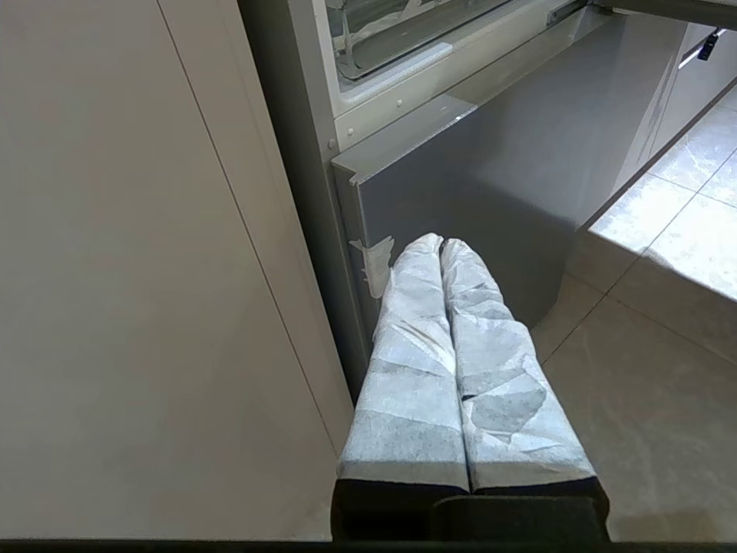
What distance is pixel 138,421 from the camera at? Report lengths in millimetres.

647 mm.

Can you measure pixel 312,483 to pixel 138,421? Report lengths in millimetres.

About 520 mm, straight-line.

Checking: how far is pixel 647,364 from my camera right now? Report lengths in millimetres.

Maybe 1193 mm.

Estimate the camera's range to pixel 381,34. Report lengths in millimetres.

624 mm, roughly.

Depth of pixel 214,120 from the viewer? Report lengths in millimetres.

I'd estimate 520 mm.

